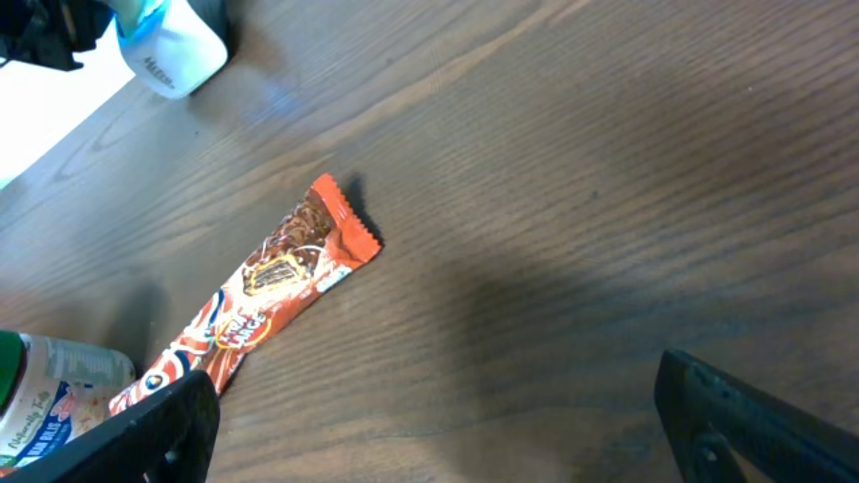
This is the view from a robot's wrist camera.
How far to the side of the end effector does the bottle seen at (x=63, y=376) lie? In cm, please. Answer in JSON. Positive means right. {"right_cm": -19.8}
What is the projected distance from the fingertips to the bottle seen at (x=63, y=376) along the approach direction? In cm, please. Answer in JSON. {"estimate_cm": 10.9}
